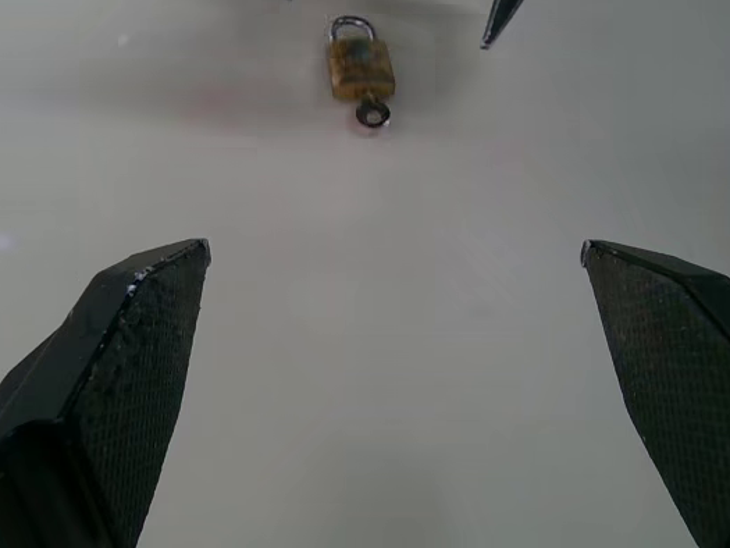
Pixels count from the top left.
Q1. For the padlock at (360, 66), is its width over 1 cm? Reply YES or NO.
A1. YES

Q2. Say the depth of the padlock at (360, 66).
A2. About 196 mm from the camera.

